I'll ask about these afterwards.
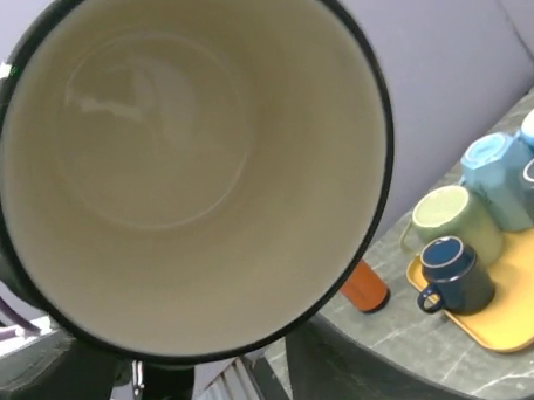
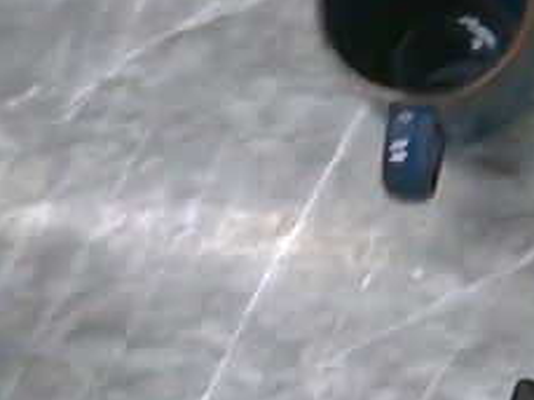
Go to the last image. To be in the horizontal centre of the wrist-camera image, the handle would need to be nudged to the left.
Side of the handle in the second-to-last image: right.
